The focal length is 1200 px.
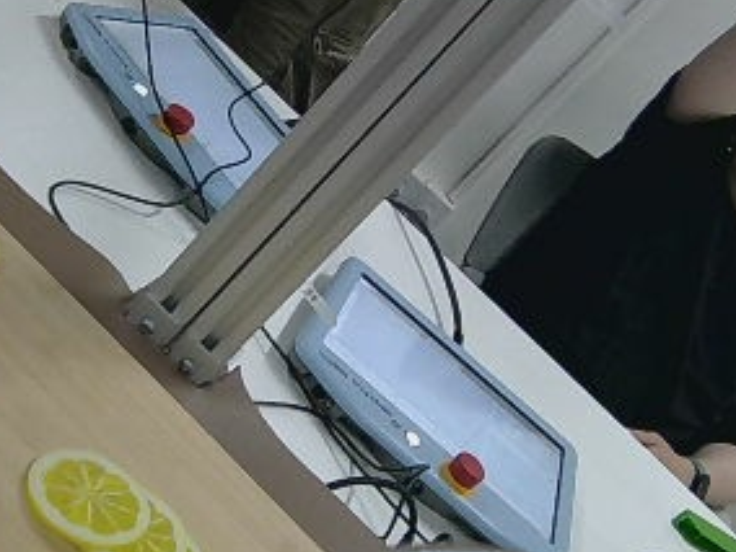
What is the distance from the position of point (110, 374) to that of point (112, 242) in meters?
0.33

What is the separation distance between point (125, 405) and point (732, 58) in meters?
1.28

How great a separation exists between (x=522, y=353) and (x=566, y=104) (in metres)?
1.28

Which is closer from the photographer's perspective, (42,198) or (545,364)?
(42,198)

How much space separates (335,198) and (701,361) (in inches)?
46.46

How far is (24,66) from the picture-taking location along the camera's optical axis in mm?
1041

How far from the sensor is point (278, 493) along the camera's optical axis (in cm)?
68.0

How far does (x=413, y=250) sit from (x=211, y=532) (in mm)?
781

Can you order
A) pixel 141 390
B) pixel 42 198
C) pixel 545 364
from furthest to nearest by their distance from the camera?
1. pixel 545 364
2. pixel 42 198
3. pixel 141 390

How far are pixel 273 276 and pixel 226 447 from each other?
0.10 m

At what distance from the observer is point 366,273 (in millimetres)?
1139

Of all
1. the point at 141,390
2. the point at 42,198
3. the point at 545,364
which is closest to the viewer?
the point at 141,390

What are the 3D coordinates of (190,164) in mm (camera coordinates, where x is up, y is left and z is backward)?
(99, 157, -1052)

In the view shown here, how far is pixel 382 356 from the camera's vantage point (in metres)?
1.07

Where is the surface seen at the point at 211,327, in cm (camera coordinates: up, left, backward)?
(-2.9, 8.9, -68.2)

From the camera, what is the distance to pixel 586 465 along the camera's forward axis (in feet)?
4.13

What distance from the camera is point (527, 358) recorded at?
53.26 inches

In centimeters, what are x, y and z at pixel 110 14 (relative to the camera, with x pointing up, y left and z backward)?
(25.8, 25.4, -116.4)

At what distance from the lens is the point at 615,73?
248.5 cm

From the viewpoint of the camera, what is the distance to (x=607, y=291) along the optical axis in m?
1.71

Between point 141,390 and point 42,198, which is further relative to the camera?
point 42,198

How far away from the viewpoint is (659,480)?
4.503 ft
